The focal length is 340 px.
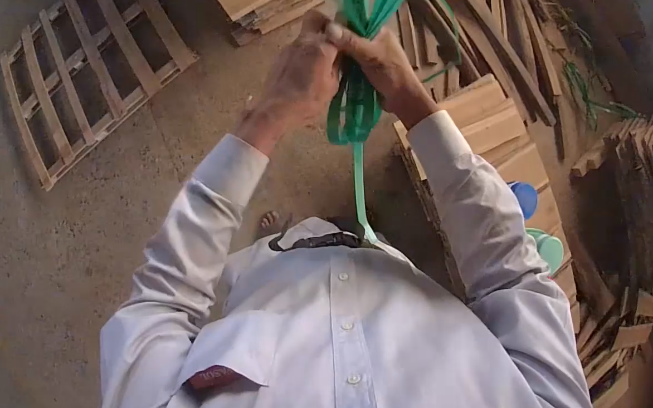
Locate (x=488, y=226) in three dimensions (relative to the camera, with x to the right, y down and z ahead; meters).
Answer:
(0.186, 0.026, 0.362)

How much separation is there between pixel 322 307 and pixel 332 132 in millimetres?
211

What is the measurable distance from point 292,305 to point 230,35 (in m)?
1.492

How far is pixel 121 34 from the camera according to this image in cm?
132.7

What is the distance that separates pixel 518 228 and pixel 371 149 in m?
1.204

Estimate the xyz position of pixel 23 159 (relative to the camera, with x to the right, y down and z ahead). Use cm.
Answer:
(-168.3, -25.2, 133.7)

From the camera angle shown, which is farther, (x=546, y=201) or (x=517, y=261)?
(x=546, y=201)

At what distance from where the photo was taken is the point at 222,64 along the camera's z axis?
58.77 inches

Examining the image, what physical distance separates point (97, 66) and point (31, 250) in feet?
3.714

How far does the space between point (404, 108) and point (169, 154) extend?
1346mm

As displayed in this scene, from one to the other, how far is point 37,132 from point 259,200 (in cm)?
133.5

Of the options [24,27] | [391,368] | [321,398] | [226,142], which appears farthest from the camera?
[24,27]

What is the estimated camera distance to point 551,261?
987 mm

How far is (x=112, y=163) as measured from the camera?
144.9 cm

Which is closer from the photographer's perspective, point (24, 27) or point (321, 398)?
point (321, 398)

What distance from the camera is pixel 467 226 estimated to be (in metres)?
0.376

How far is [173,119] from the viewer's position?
1.481 metres

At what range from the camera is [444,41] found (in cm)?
143.3

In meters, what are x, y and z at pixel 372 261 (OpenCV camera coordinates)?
(0.060, 0.075, 0.441)

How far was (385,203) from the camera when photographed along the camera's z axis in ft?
5.081

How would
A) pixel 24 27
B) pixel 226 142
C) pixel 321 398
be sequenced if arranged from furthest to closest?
pixel 24 27, pixel 226 142, pixel 321 398

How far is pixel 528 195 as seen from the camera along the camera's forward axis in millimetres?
950
